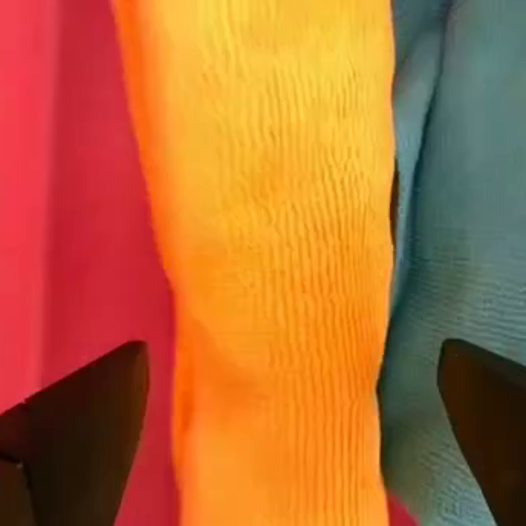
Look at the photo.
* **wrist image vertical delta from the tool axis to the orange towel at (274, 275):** Up: 0.023 m
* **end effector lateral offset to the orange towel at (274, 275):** Left: 0.004 m
